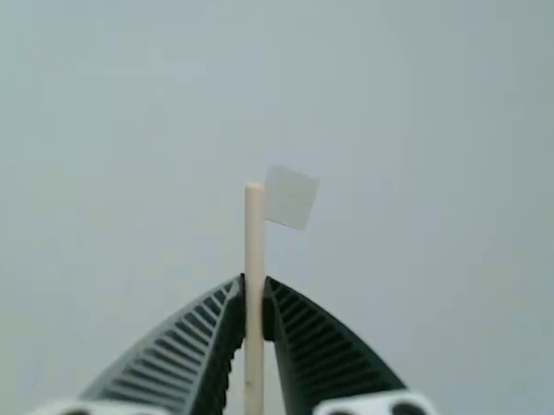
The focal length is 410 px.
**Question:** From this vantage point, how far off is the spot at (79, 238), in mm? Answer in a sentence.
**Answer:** I'd say 340 millimeters.

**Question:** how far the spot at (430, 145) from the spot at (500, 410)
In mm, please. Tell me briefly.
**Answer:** Roughly 347 millimeters in a straight line.

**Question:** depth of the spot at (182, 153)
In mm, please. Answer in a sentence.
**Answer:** The depth is 360 millimeters.

